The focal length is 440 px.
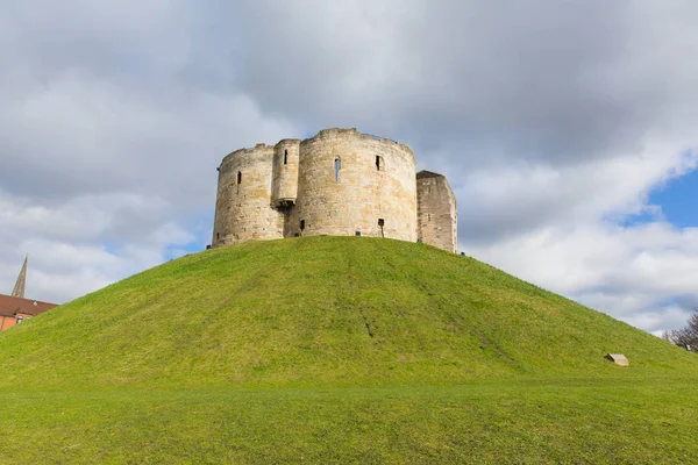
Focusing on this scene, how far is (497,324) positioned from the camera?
20844mm

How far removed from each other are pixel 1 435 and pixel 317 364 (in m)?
9.32

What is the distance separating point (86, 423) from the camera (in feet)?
33.7

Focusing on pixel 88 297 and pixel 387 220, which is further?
pixel 387 220

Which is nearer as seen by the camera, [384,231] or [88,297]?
[88,297]

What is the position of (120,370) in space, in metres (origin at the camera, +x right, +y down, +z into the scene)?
(-8.63, 5.20, 16.80)

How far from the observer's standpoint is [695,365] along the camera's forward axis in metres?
20.4

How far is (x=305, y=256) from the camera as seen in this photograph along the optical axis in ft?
93.7

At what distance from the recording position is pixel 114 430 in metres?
9.77

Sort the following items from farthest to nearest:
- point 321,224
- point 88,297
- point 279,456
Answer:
1. point 321,224
2. point 88,297
3. point 279,456

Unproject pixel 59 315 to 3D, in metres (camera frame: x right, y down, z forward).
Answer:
(-16.34, 4.70, 25.16)

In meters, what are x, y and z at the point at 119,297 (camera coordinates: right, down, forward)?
(-13.40, 3.77, 25.95)

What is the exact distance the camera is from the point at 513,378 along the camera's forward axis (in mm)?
15812

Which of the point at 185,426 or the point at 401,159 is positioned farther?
the point at 401,159

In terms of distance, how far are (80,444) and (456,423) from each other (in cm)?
777

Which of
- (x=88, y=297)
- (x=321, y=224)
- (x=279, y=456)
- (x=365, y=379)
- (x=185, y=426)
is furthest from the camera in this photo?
(x=321, y=224)

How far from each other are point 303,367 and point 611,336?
51.6 feet

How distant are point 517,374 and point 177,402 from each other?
1166 centimetres

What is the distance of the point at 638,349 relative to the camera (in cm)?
2100

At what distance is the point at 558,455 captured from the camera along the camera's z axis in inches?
313

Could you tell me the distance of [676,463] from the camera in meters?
7.57

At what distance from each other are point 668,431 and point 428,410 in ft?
15.6

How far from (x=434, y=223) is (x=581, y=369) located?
2535cm
